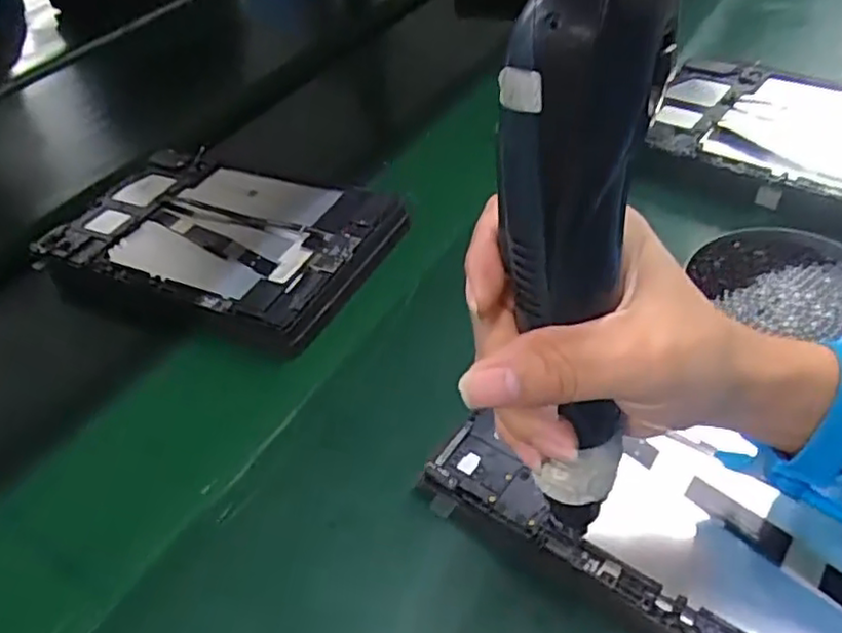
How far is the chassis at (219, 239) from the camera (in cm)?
51.1
